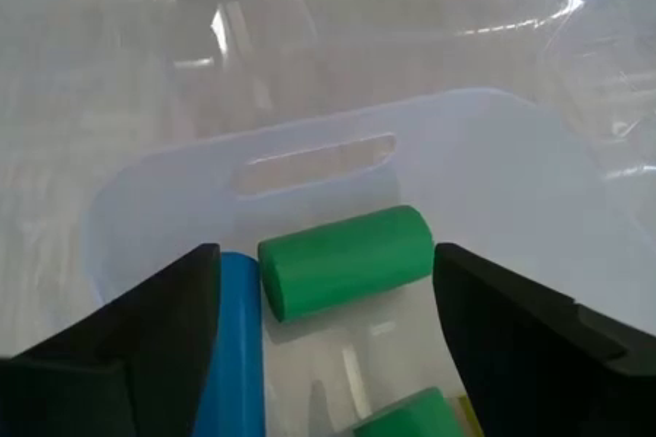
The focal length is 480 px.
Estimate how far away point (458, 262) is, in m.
0.094
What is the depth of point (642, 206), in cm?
24.0
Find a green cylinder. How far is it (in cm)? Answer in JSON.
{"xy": [346, 260], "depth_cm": 16.7}
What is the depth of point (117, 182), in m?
0.210
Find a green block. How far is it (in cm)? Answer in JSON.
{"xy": [414, 428], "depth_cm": 14.1}
